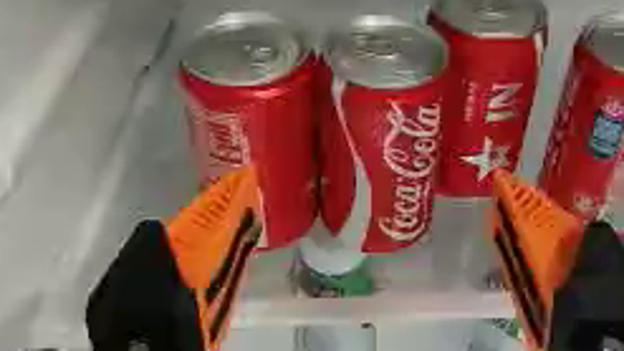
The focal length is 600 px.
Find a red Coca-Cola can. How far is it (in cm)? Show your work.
Location: (246, 77)
Endpoints: (190, 130), (314, 130)
Apparent size = 314 - 190 = 124 px
Physical size ≈ 5.3 cm
Depth = focal length × physical size / apparent size = 600 × 5.3 / 124 = 25.6 cm
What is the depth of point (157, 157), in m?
0.374
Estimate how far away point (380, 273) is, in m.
0.323
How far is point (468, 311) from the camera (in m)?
0.273
